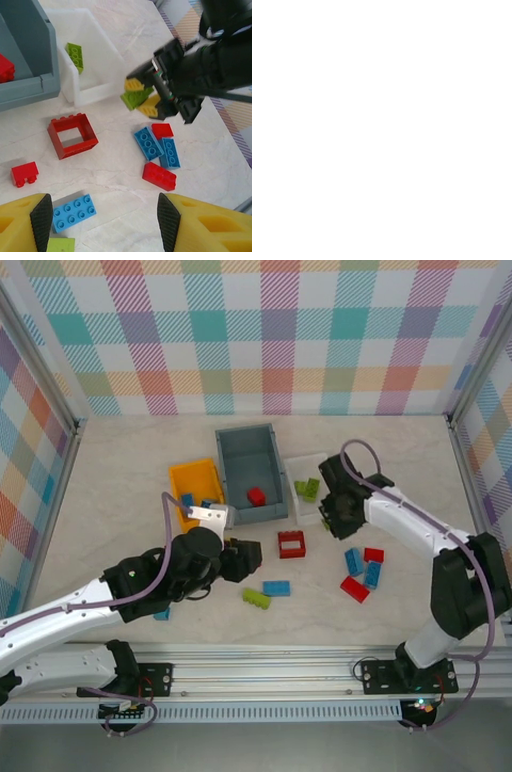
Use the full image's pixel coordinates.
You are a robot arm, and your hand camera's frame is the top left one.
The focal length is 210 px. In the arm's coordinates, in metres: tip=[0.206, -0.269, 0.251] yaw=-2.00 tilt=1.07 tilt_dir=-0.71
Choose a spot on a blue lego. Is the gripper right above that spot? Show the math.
Blue lego: pixel (73, 212)
Spot straight below the gripper: (24, 235)
Error right in the picture: about 0.058 m
Error up in the picture: about 0.030 m
Picture right, in the arm's axes = (cos(yaw), sin(yaw)) = (cos(-2.00), sin(-2.00)) = (-0.416, -0.909)
Picture up, in the arm's axes = (-sin(yaw), cos(yaw)) = (0.909, -0.416)
Move = error right * picture right + error up * picture up = 0.058 * (-0.416, -0.909) + 0.030 * (0.909, -0.416) = (0.003, -0.065) m
New position = tip + move = (0.206, -0.269) + (0.003, -0.065) = (0.209, -0.334) m
Distance to move = sqrt(0.003^2 + (-0.065)^2) = 0.065 m
Lined up (within 0.02 m)? 0.065 >= 0.02, so no
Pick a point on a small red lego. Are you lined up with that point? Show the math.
Small red lego: pixel (25, 173)
Spot straight below the gripper: (24, 235)
Error right in the picture: about -0.017 m
Error up in the picture: about 0.071 m
Picture right, in the arm's axes = (cos(yaw), sin(yaw)) = (cos(-2.00), sin(-2.00)) = (-0.416, -0.909)
Picture up, in the arm's axes = (-sin(yaw), cos(yaw)) = (0.909, -0.416)
Move = error right * picture right + error up * picture up = -0.017 * (-0.416, -0.909) + 0.071 * (0.909, -0.416) = (0.072, -0.014) m
New position = tip + move = (0.206, -0.269) + (0.072, -0.014) = (0.278, -0.283) m
Distance to move = sqrt(0.072^2 + (-0.014)^2) = 0.073 m
Lined up (within 0.02 m)? 0.073 >= 0.02, so no
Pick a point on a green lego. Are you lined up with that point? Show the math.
Green lego: pixel (134, 98)
Spot straight below the gripper: (24, 235)
Error right in the picture: about 0.119 m
Error up in the picture: about 0.197 m
Picture right, in the arm's axes = (cos(yaw), sin(yaw)) = (cos(-2.00), sin(-2.00)) = (-0.416, -0.909)
Picture up, in the arm's axes = (-sin(yaw), cos(yaw)) = (0.909, -0.416)
Move = error right * picture right + error up * picture up = 0.119 * (-0.416, -0.909) + 0.197 * (0.909, -0.416) = (0.130, -0.190) m
New position = tip + move = (0.206, -0.269) + (0.130, -0.190) = (0.336, -0.459) m
Distance to move = sqrt(0.130^2 + (-0.190)^2) = 0.230 m
Lined up (within 0.02 m)? 0.230 >= 0.02, so no
